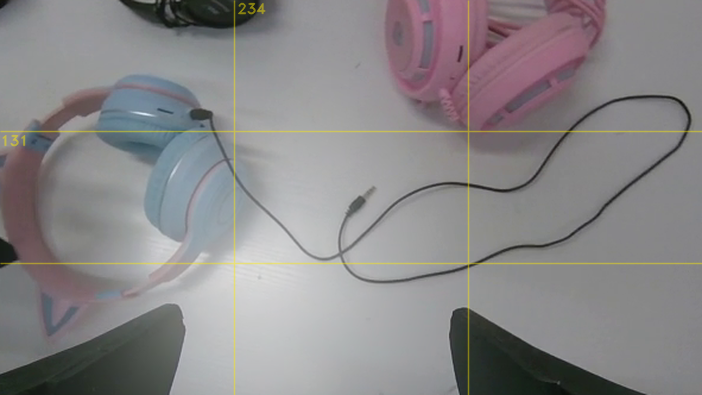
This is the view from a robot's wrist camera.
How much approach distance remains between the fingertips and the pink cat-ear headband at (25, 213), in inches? 8.1
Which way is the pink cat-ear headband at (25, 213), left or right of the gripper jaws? left
